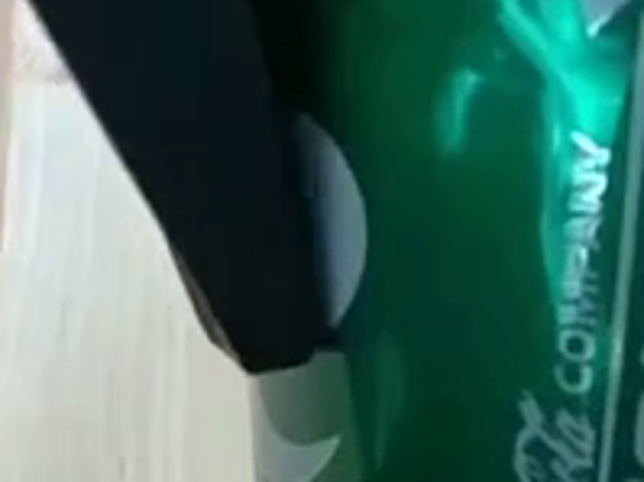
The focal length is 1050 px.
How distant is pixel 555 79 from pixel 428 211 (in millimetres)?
10

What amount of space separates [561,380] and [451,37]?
19 mm

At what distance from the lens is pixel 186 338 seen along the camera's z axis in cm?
27.0

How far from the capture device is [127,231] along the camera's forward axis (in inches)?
11.12

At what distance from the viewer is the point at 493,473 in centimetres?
5.9

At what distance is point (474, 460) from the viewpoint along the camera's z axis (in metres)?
0.060

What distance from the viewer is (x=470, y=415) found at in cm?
5.9

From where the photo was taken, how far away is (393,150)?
0.058m

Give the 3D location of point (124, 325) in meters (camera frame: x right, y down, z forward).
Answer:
(-0.046, 0.021, 0.271)

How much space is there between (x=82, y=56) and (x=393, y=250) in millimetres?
18

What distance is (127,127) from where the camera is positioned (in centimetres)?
5.6

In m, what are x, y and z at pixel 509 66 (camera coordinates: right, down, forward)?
(0.010, -0.009, 0.053)

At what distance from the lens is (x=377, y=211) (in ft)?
0.196

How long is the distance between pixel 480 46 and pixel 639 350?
0.69 inches

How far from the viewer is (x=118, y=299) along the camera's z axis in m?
0.275

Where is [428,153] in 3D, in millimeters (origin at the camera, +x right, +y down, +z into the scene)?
(6, -5, 56)
